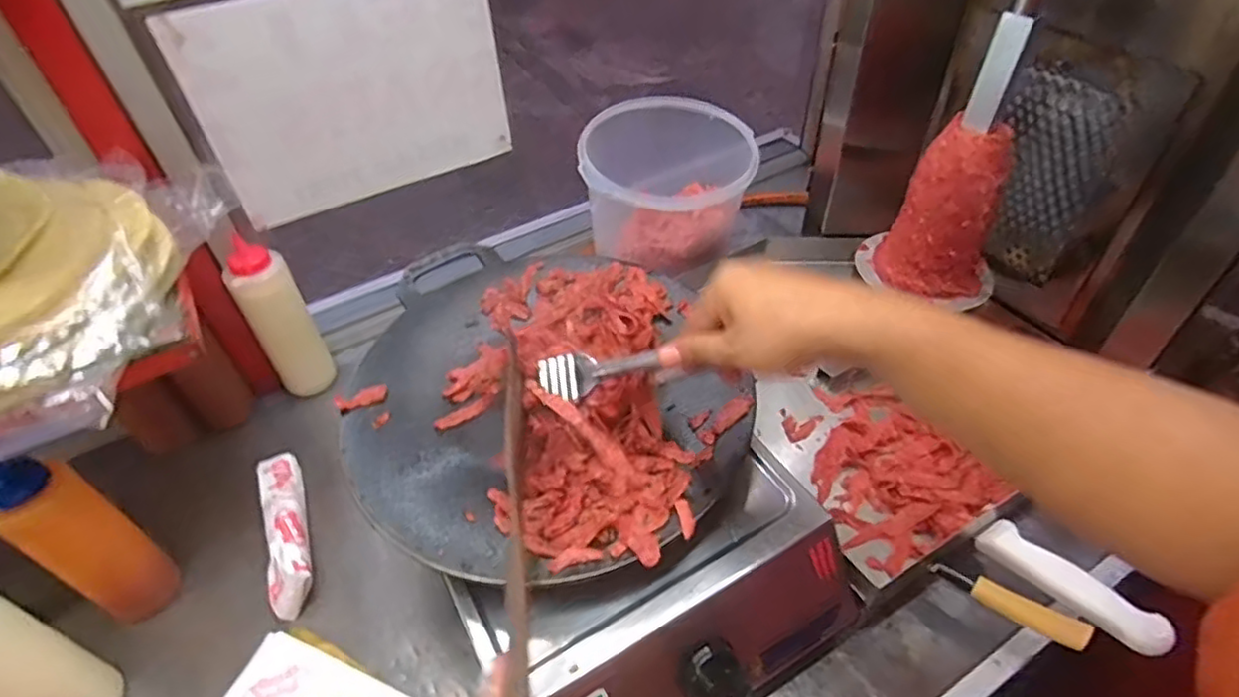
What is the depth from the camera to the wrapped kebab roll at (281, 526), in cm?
63.0
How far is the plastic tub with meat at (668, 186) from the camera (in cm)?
80.7
